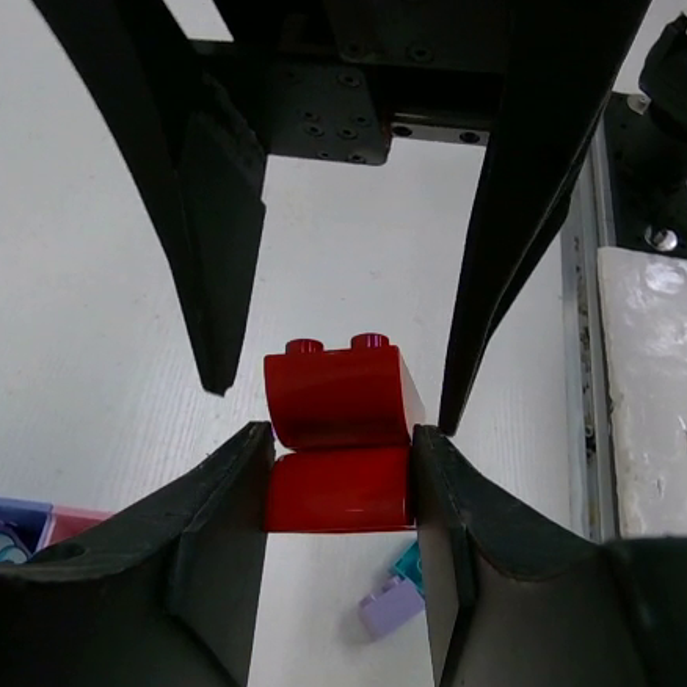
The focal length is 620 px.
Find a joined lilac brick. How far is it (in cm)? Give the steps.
Position in the image: (385, 610)
Opposite edges: (379, 590), (401, 623)
Size in pixels = sqrt((401 - 379)^2 + (623 - 590)^2) = 40 px
Physical size: about 2.1 cm
Distance from the camera = focal length * physical size / size in pixels = 620 * 2.1 / 40 = 32.5 cm
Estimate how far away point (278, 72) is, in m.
0.15
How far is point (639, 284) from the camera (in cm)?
50.6
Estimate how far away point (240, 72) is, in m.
0.15
